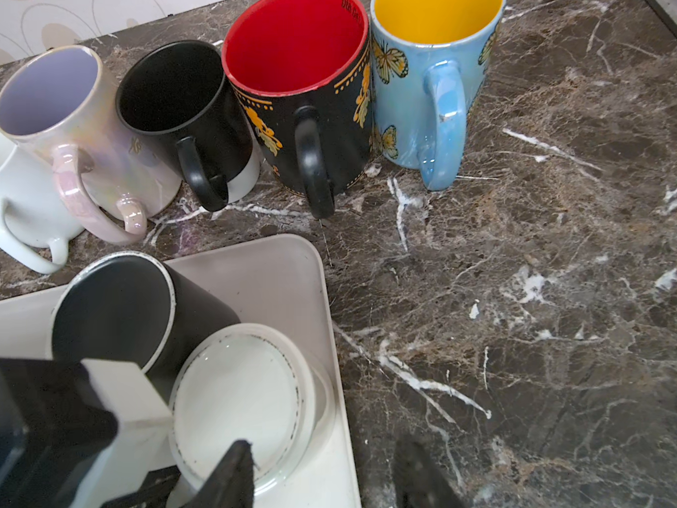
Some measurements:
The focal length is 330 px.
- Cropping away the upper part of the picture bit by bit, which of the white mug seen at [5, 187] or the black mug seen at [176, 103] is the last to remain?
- The white mug.
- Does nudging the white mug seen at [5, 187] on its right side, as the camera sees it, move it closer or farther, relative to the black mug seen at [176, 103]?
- Farther.
